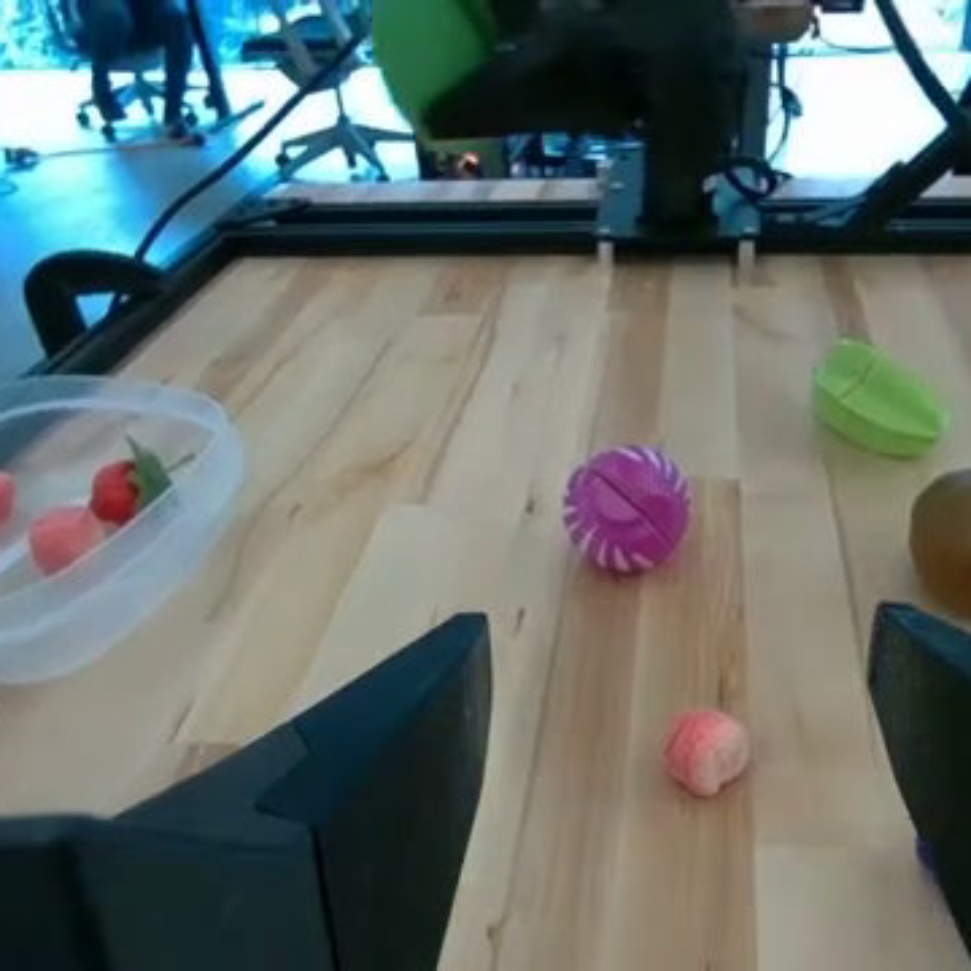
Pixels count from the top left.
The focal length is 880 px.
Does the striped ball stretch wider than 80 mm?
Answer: No.
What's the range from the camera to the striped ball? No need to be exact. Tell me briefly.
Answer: Maybe 368 mm.
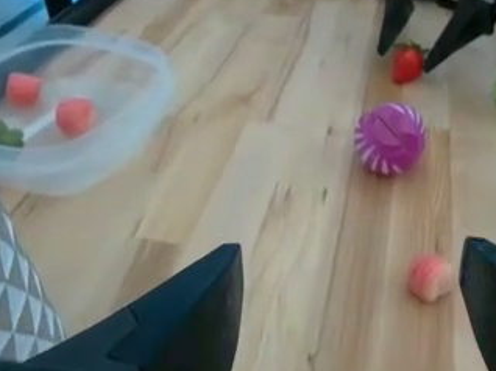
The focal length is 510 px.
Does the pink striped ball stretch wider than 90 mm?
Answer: No.
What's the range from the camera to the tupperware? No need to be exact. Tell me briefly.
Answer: Maybe 472 mm.
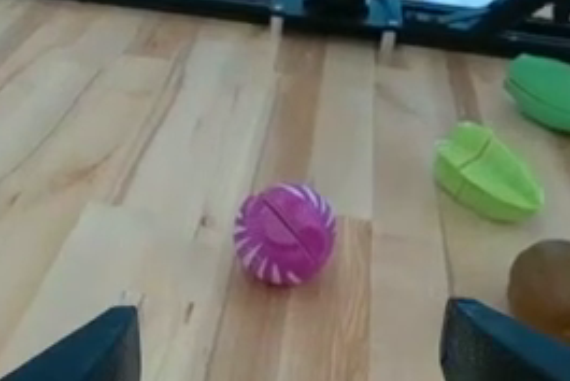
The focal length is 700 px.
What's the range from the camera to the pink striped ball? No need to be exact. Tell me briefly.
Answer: Maybe 364 mm.
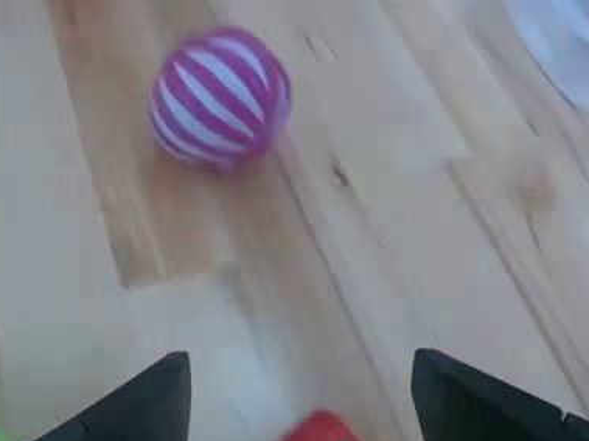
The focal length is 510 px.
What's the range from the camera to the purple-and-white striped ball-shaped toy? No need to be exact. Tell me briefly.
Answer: Maybe 171 mm.
